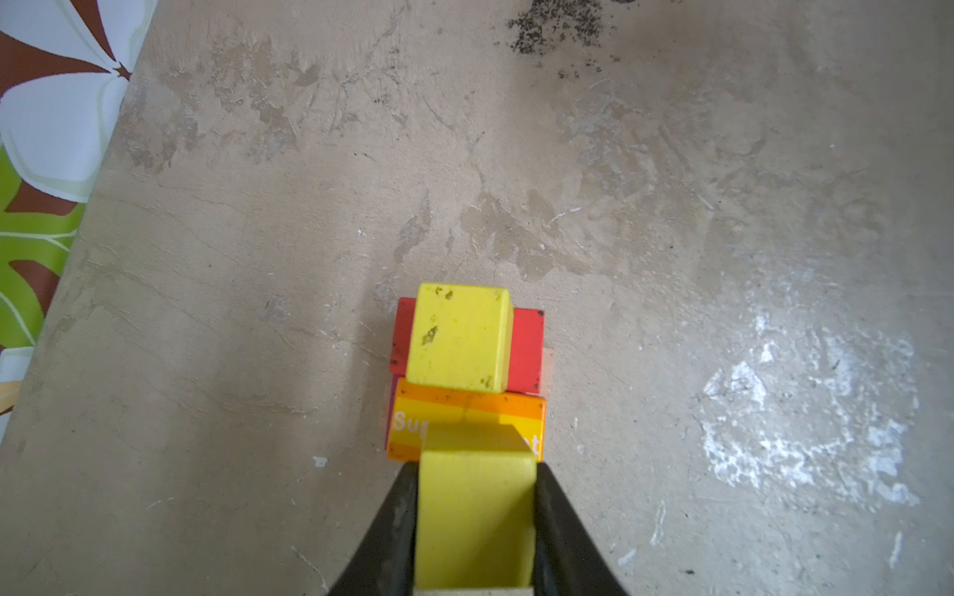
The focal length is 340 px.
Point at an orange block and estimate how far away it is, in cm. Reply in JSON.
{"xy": [425, 406], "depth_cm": 12.8}
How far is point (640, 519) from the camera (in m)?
0.145
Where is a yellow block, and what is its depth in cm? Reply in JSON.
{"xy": [458, 356], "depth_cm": 9.9}
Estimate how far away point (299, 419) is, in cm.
18.3
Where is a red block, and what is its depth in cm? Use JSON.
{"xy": [528, 319], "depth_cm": 12.7}
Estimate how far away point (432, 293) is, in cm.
10.5
